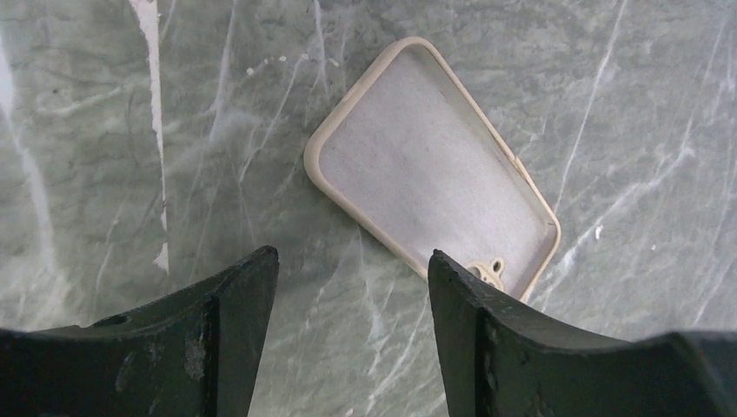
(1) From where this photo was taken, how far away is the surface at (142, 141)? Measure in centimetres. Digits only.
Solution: 12.7
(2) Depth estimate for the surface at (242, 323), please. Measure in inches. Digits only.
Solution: 4.2
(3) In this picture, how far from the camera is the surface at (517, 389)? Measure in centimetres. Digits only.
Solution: 6.2
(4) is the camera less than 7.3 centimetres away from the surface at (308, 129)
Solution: No.
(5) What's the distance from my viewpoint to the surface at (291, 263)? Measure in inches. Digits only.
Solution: 6.3
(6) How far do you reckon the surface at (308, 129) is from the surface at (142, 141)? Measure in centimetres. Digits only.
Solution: 5.9
